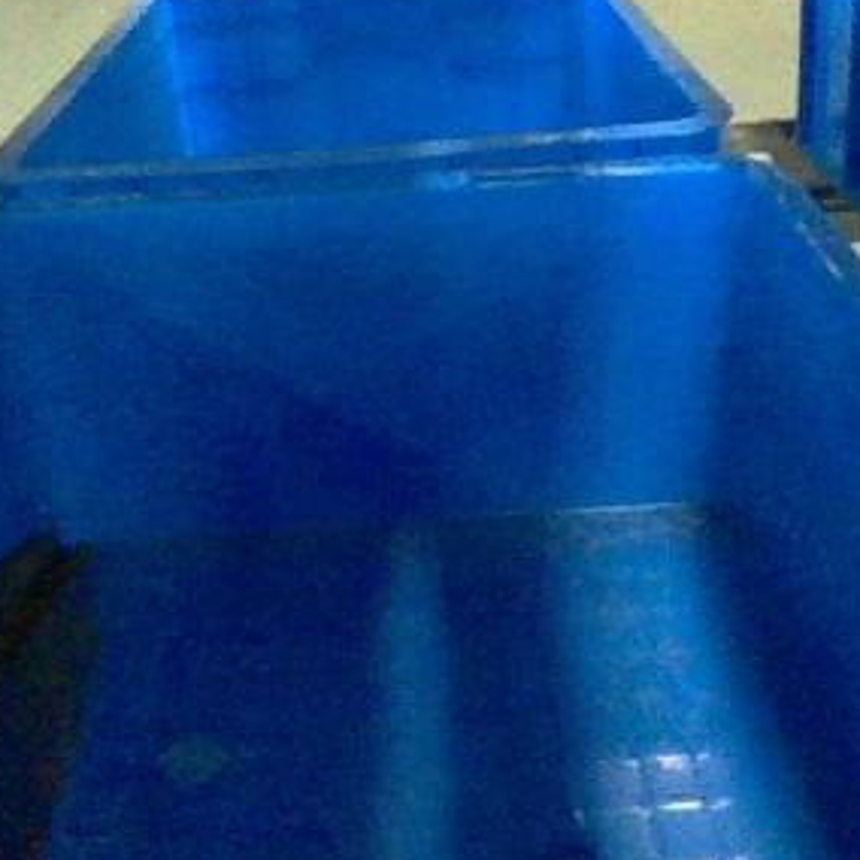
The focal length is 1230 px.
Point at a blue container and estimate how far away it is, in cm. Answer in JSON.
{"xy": [340, 52], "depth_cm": 88.0}
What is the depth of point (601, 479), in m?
0.52
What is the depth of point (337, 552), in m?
0.51
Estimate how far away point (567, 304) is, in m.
0.49
